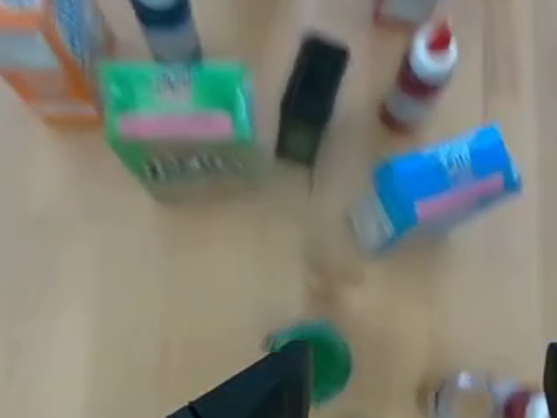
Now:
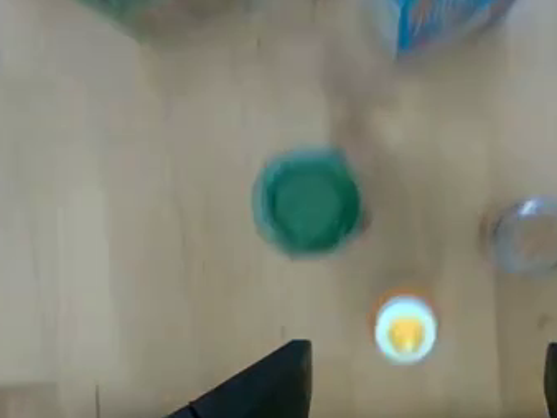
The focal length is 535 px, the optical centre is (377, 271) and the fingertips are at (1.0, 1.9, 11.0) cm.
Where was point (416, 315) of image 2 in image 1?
out of view
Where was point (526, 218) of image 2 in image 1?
[462, 386]
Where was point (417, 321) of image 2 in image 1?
out of view
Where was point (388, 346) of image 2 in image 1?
out of view
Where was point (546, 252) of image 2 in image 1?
[476, 416]
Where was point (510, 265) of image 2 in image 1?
out of view
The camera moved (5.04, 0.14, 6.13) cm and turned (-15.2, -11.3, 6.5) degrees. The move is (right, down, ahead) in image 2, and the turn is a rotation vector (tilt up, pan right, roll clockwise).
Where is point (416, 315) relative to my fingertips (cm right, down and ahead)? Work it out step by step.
Match in image 1: out of view, so can't triangulate
Estimated depth: about 23.3 cm
Right of the camera = (x - centre x) * depth / focal length = (416 - 377) * 23.3 / 535 = 1.7 cm
Down from the camera = (y - centre y) * depth / focal length = (315 - 271) * 23.3 / 535 = 1.9 cm
From the fingertips = (right, down, depth) - fingertips = (1.7, 1.9, 23.3) - (1.0, 1.9, 11.0) = (0.7, 0.0, 12.3) cm
Between the fingers? no
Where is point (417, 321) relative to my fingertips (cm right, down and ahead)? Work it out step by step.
Match in image 1: out of view, so can't triangulate
Estimated depth: about 23.2 cm
Right of the camera = (x - centre x) * depth / focal length = (417 - 377) * 23.2 / 535 = 1.7 cm
Down from the camera = (y - centre y) * depth / focal length = (321 - 271) * 23.2 / 535 = 2.2 cm
From the fingertips = (right, down, depth) - fingertips = (1.7, 2.2, 23.2) - (1.0, 1.9, 11.0) = (0.7, 0.3, 12.2) cm
Between the fingers? no
